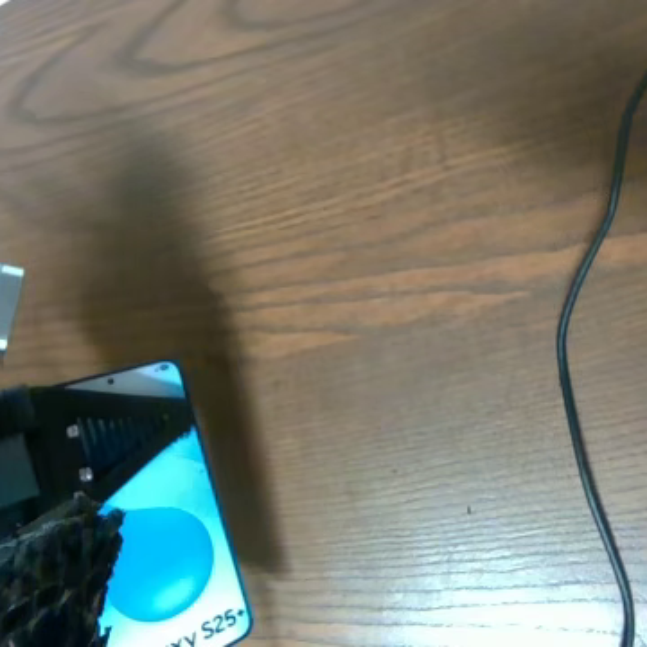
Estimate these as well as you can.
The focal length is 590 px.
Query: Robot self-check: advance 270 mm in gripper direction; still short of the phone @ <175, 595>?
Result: no
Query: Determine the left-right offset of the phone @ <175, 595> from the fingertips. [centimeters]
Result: left: 10.2
